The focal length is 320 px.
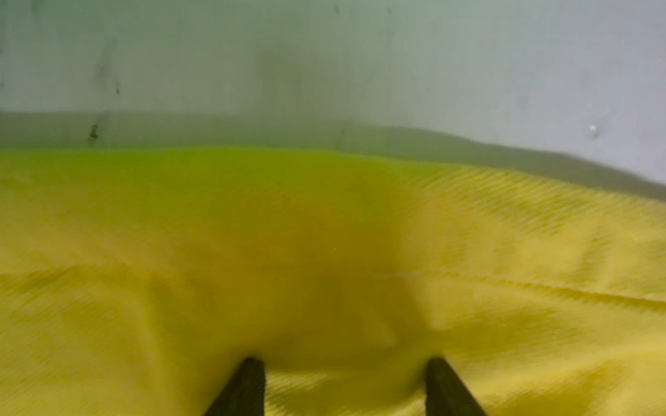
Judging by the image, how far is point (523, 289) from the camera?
83 millimetres

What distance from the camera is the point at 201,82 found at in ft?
0.263

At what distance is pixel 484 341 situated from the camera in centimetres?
8.4

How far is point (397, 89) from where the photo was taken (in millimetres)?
79

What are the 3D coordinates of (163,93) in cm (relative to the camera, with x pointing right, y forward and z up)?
(-4.2, 8.1, 2.7)

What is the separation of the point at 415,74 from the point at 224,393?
3.44 inches

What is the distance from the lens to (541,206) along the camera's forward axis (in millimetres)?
77

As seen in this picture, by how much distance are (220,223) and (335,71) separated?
0.149 feet

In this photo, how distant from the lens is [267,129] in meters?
0.082

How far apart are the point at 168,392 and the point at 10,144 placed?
0.074 metres

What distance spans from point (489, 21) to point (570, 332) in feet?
0.253

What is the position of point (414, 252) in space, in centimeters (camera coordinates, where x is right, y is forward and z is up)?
(2.1, 8.2, -1.1)

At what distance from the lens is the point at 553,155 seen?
0.082m

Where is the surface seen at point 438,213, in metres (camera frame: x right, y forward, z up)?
(0.026, 0.078, -0.001)

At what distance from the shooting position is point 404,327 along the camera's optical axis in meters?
0.086

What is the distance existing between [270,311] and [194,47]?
66 mm

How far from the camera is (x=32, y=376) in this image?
88 millimetres
